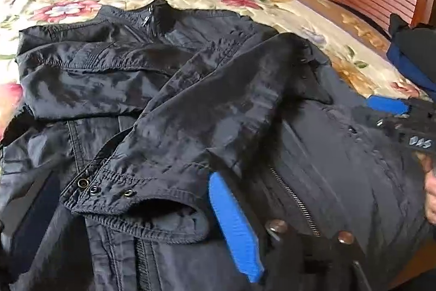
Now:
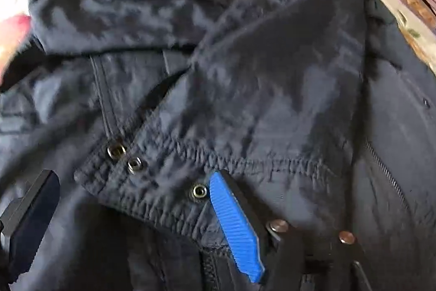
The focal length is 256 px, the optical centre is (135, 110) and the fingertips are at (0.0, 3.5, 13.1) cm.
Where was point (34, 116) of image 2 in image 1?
[29, 162]
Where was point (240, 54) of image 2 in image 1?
[167, 116]
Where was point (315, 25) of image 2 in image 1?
[236, 83]
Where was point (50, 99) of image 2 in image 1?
[39, 151]
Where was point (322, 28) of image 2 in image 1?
[244, 85]
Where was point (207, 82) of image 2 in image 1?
[142, 137]
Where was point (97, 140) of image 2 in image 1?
[71, 177]
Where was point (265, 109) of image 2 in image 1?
[182, 152]
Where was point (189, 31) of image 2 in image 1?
[137, 100]
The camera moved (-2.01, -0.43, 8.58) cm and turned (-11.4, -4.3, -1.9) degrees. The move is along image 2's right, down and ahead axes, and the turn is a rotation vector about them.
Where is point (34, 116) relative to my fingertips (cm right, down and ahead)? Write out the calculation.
In image 1: (29, 162)
Lens distortion: too large to triangulate
Depth: about 16.8 cm
Right of the camera: about -7.0 cm
Down from the camera: about 0.4 cm
From the fingertips = (right, down, depth) - fingertips = (-7.0, 0.4, 16.8) - (0.0, 3.5, 13.1) = (-7.0, -3.1, 3.7) cm
Between the fingers? no
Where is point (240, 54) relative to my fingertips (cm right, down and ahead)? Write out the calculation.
In image 1: (167, 116)
Lens distortion: too large to triangulate
Depth: about 15.6 cm
Right of the camera: about 6.9 cm
Down from the camera: about -3.7 cm
From the fingertips = (right, down, depth) - fingertips = (6.9, -3.7, 15.6) - (0.0, 3.5, 13.1) = (6.9, -7.2, 2.5) cm
Between the fingers? no
